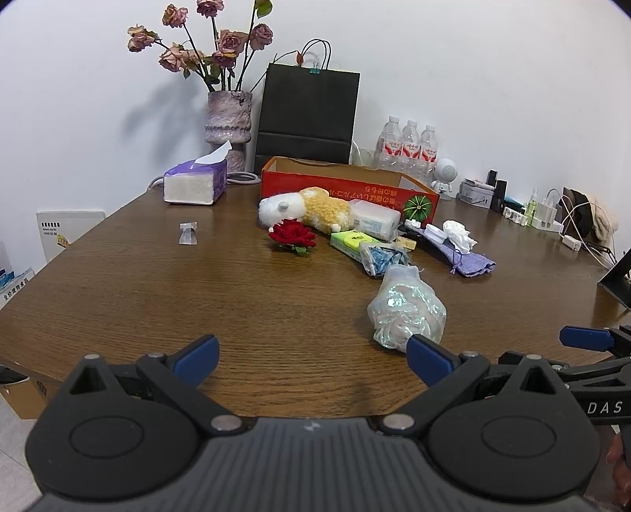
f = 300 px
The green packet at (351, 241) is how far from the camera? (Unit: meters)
0.377 m

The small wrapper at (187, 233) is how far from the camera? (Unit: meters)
0.371 m

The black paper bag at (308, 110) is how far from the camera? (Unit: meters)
0.706 m

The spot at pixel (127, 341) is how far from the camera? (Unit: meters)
0.200 m

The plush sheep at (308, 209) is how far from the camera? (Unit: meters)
0.432 m

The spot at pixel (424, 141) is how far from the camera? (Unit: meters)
0.827 m

